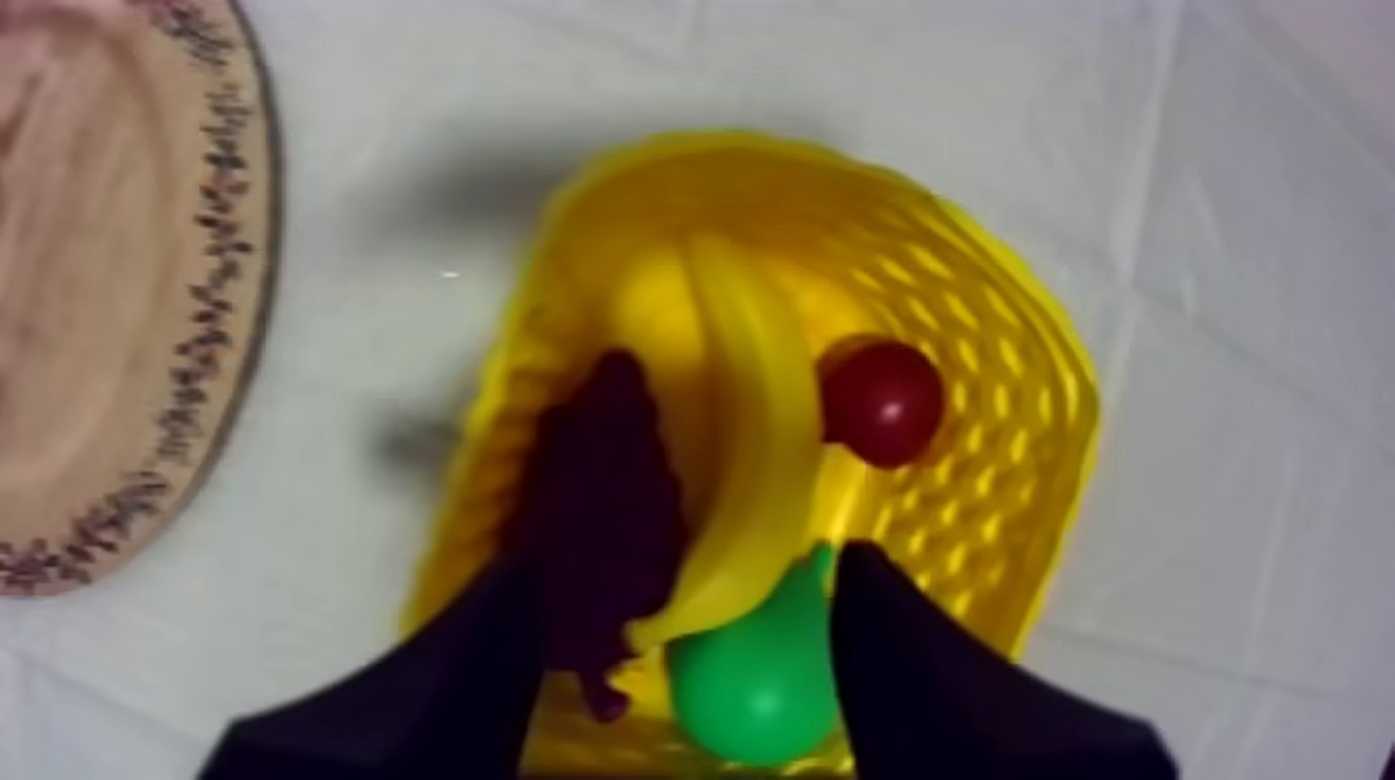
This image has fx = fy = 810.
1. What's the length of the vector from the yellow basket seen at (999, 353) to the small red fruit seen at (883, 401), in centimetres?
4.4 cm
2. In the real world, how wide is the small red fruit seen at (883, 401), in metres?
0.044 m
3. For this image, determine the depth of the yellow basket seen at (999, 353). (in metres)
0.263 m
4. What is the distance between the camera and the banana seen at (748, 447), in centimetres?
27.4 cm
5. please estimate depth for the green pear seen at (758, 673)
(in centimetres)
26.0 cm
